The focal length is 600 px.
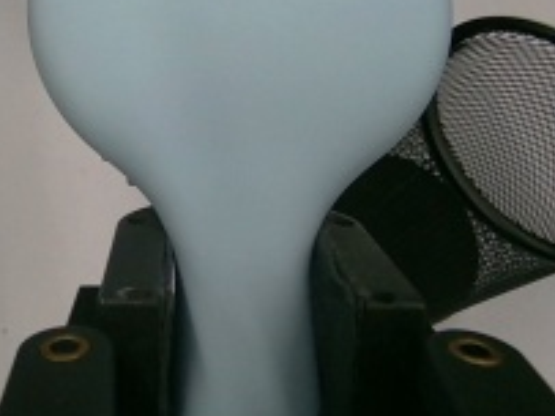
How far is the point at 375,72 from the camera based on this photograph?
7.7cm

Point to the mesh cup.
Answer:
(526,154)

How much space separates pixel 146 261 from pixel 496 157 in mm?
201

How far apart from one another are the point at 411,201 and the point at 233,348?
143 millimetres

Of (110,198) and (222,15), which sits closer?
(222,15)

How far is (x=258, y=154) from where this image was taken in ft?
0.246

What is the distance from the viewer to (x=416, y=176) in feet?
0.660

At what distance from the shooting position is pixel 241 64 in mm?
73

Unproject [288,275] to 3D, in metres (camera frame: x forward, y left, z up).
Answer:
(0.079, -0.001, -0.009)

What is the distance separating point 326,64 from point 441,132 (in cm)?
11.8

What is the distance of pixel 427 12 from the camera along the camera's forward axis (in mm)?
80

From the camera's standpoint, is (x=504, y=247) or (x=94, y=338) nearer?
(x=94, y=338)

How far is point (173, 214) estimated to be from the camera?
0.076 meters

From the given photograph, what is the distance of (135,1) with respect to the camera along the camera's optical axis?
0.238ft

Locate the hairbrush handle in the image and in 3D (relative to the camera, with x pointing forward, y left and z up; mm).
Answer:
(241, 343), at (76, 5, -17)

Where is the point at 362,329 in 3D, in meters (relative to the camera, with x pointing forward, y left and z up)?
(0.073, -0.010, -0.014)

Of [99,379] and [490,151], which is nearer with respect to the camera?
[99,379]

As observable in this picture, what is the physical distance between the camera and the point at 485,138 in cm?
24.8
